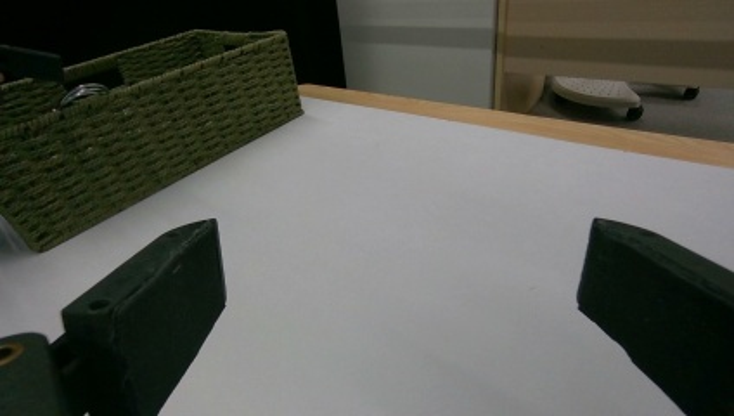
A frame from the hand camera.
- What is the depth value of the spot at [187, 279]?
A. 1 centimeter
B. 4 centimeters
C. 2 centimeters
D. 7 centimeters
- D. 7 centimeters
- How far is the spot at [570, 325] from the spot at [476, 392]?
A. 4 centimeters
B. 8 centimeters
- B. 8 centimeters
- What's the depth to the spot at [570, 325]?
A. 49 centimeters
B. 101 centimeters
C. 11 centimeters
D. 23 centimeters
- D. 23 centimeters
